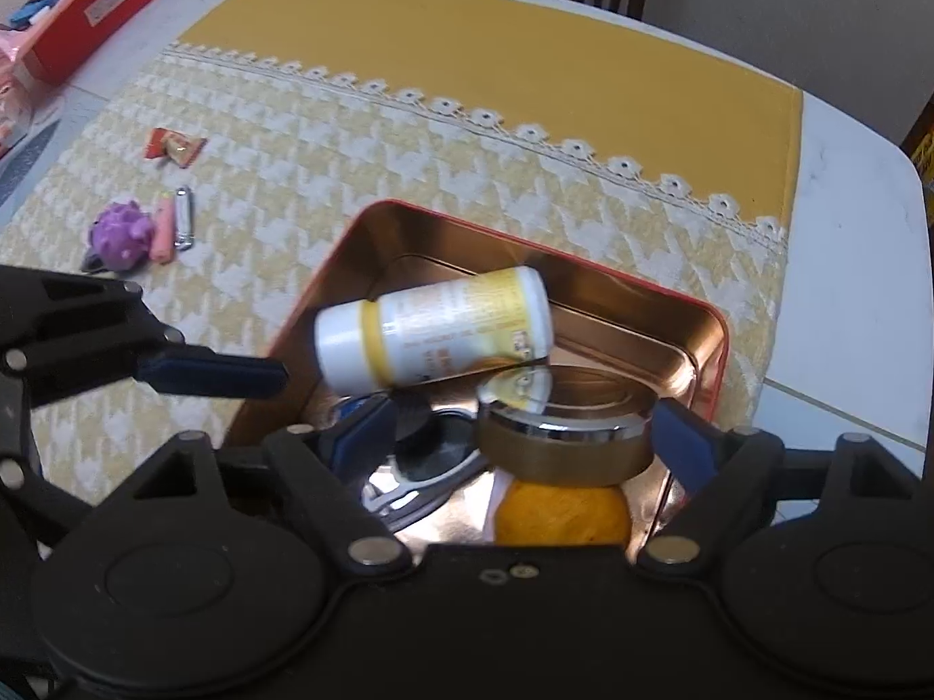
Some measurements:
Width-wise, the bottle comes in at 42 millimetres.
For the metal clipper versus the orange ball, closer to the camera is the orange ball.
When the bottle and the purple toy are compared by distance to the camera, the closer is the bottle.
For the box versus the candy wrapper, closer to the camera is the box.
